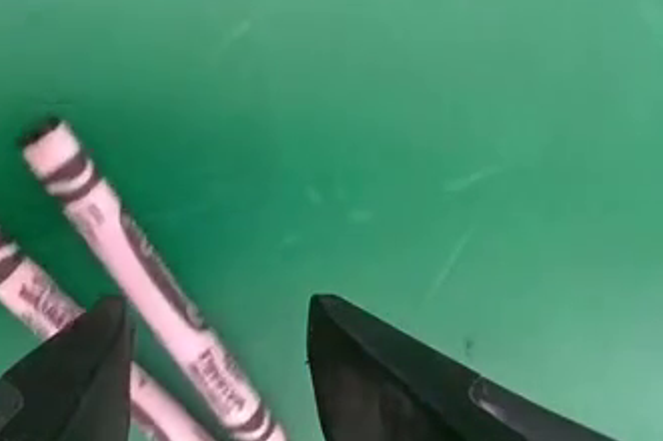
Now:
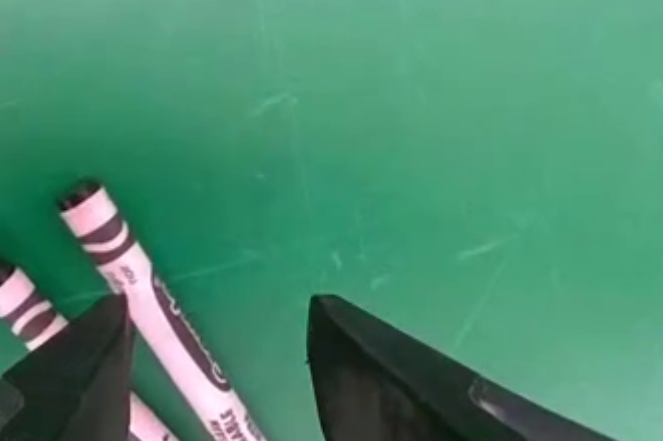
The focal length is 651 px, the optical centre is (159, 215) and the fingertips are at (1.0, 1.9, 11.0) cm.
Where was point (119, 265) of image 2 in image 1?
[85, 204]
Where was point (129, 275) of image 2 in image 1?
[96, 215]
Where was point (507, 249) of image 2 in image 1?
[489, 183]
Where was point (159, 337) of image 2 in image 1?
[131, 280]
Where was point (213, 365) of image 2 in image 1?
[188, 306]
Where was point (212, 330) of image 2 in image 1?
[187, 270]
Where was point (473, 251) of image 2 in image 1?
[457, 184]
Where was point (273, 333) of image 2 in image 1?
[249, 272]
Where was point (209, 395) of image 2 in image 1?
[186, 337]
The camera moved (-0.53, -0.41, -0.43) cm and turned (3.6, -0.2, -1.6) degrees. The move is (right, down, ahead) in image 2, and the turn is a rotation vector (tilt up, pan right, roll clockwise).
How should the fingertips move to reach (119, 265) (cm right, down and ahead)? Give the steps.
Same point in image 1: (85, 204)
Lens distortion: small
With the camera's turn undone = (85, 204) rotated by (-3.6, 0.2, 1.6) degrees = (87, 243)
Shift in x = 87 - 119 = -32 px
Pixels from centre = 87 - 159 = -72 px
Depth = (focal length × move right - pixels from centre × move ahead) / shift = (651 × (-0.53) - (-72) × (-0.43)) / (-32) = (-345.03 - 30.96) / (-32) = -375.99 / (-32) = 11.7 cm
Right of the camera = (x - centre x) × depth / focal length = (119 - 159) × 11.7 / 651 = -0.7 cm
Down from the camera = (y - centre y) × depth / focal length = (265 - 215) × 11.7 / 651 = 0.9 cm
From the fingertips = (right, down, depth) - fingertips = (-0.7, 0.9, 11.7) - (1.0, 1.9, 11.0) = (-1.7, -1.0, 0.7) cm
If I closed now, would that point be between the fingertips? maybe
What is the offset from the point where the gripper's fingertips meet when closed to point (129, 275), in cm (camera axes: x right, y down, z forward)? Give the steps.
Same point in image 1: (96, 215)
Lens distortion: small
With the camera's turn undone = (96, 215) rotated by (-3.6, 0.2, 1.6) degrees = (98, 254)
Shift in x = 98 - 129 = -31 px
Pixels from centre = 98 - 159 = -61 px
Depth = (focal length × move right - pixels from centre × move ahead) / shift = (651 × (-0.53) - (-61) × (-0.43)) / (-31) = (-345.03 - 26.23) / (-31) = -371.26 / (-31) = 12.0 cm
Right of the camera = (x - centre x) × depth / focal length = (129 - 159) × 12.0 / 651 = -0.6 cm
Down from the camera = (y - centre y) × depth / focal length = (275 - 215) × 12.0 / 651 = 1.1 cm
From the fingertips = (right, down, depth) - fingertips = (-0.6, 1.1, 12.0) - (1.0, 1.9, 11.0) = (-1.6, -0.8, 1.0) cm
If I closed now, would that point be between the fingertips? maybe
